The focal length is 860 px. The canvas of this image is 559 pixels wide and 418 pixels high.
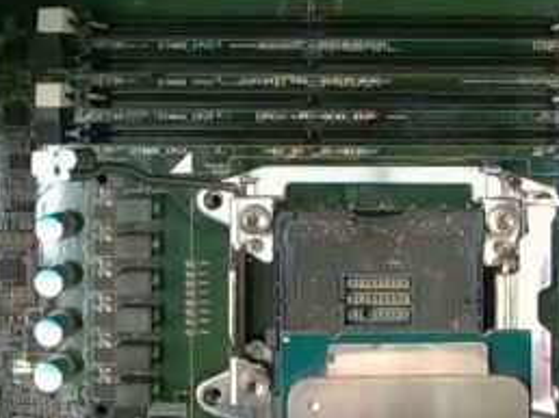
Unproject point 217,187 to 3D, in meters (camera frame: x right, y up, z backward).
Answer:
(-0.017, 0.007, -0.249)

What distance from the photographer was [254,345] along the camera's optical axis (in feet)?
0.83

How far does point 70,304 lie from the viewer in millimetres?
258

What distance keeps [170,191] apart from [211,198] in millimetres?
12

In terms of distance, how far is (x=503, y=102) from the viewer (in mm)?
239

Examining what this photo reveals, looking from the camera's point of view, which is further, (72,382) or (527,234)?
(72,382)

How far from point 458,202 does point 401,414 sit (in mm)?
102

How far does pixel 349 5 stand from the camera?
242 millimetres

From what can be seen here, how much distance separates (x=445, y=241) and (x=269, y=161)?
5.5cm

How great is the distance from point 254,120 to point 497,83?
70mm

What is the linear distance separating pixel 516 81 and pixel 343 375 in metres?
0.12

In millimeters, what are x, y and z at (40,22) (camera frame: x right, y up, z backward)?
(-64, 50, -234)

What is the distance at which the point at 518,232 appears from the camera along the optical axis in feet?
0.78

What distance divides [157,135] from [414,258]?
82 millimetres

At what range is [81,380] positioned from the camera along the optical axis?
25.9 centimetres

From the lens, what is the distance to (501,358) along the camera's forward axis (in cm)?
15.7

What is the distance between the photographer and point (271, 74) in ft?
0.81

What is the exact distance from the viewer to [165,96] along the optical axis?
249 mm

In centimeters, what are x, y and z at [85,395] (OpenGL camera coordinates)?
(-5.5, -5.3, -25.9)
